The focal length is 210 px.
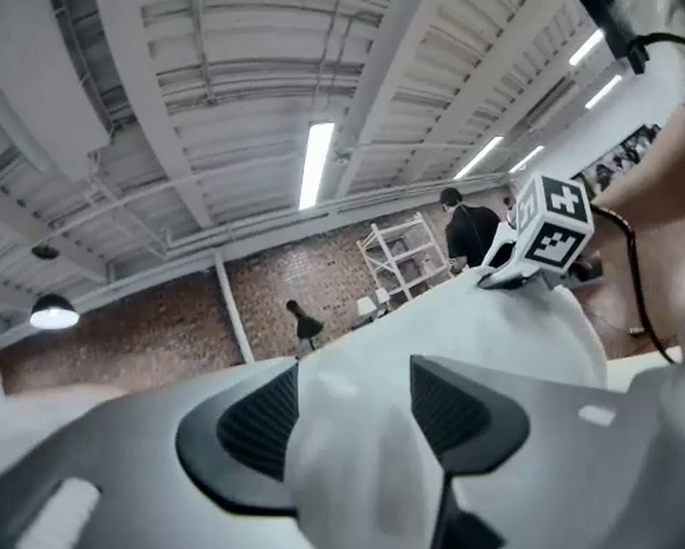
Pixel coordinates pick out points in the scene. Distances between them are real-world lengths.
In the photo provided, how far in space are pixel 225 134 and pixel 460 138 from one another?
4060 millimetres

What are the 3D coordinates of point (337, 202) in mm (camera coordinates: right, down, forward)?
(-76, -1090, 3053)

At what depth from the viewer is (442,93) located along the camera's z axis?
2047mm

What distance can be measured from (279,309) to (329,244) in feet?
4.188

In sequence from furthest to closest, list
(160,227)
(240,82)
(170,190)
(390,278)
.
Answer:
(390,278), (160,227), (170,190), (240,82)

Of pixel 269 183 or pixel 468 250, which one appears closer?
pixel 468 250

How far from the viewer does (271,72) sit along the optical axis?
1209 mm

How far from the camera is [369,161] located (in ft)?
9.835

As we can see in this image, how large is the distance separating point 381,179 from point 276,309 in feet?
9.759

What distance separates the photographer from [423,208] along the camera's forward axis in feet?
13.649

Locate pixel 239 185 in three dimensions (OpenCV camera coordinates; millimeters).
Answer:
(-1308, -1098, 2356)

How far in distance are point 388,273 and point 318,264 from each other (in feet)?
3.846

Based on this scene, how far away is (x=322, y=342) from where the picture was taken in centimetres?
287.0

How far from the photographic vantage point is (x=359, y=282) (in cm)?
327.8

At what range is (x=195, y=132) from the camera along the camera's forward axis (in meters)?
1.410

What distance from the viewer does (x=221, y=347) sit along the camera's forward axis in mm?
2526

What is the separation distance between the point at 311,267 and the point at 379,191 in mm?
1666

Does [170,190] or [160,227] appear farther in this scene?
[160,227]

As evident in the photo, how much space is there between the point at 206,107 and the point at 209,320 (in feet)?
8.172

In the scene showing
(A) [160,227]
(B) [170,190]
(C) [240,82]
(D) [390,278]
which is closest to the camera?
(C) [240,82]

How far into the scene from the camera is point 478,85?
71.59 inches

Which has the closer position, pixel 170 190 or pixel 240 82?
pixel 240 82

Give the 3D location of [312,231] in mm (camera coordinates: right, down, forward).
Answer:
(-480, -688, 3300)
